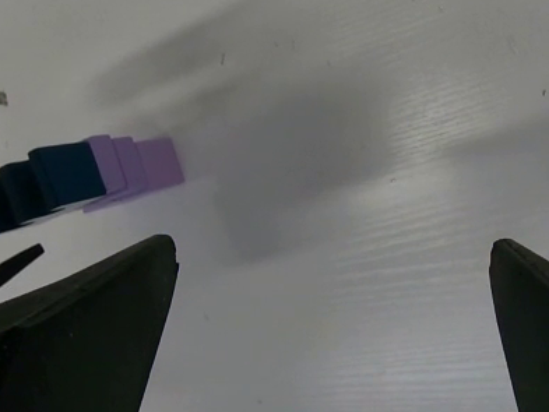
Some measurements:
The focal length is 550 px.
**Estimate how far from the lens the tower at pixel 74,180 is. Answer in meters.**
0.271

**Relative to the gripper, how far over to the left or right is the tower at pixel 74,180 in meters? Positive means right.**
-0.133

